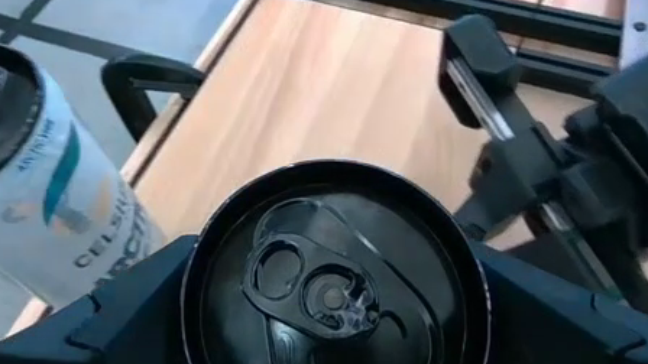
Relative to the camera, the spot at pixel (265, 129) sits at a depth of 31 centimeters.
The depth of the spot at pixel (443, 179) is 29 centimeters.
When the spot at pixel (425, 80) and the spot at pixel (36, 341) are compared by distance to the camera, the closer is the spot at pixel (36, 341).
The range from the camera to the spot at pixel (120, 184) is 16 centimeters.
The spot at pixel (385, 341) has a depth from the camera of 8 centimeters.
